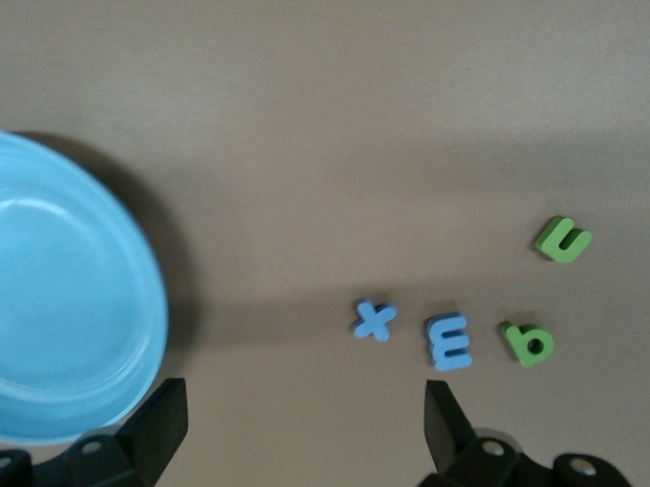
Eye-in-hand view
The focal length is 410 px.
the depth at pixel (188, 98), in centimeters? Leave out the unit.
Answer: 23.0
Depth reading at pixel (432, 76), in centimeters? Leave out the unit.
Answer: 22.2
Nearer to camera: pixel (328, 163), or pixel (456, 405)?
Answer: pixel (456, 405)
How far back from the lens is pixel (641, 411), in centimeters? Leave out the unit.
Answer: 27.2
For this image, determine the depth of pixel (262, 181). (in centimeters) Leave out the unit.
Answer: 24.0
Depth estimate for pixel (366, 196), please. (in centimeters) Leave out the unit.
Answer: 24.0
